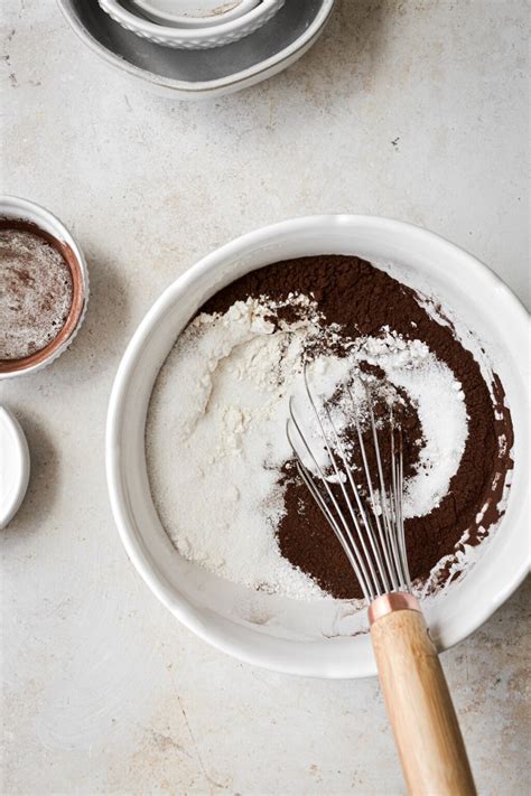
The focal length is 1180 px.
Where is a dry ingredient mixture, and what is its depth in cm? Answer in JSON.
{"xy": [248, 423], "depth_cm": 62.8}
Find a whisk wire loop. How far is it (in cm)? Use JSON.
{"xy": [348, 503], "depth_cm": 60.6}
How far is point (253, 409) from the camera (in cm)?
62.9
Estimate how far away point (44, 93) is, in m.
0.662
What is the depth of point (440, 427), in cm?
61.9
